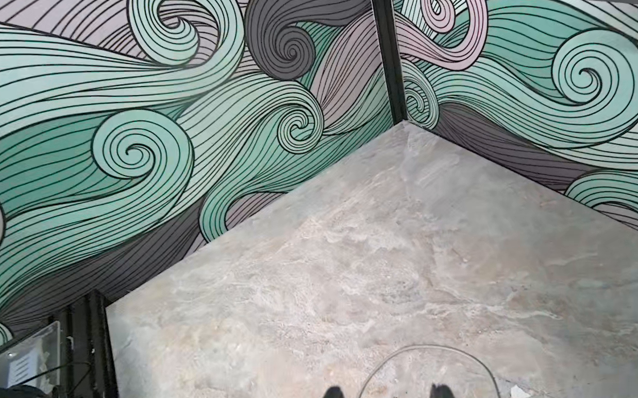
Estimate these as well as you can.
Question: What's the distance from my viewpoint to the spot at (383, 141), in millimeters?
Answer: 818

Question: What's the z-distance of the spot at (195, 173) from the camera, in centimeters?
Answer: 73.7

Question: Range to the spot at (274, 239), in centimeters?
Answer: 68.7

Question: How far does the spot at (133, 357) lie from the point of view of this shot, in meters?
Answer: 0.593

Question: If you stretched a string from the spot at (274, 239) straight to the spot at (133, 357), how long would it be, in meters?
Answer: 0.269

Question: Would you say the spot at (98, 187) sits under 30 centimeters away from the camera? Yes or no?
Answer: no

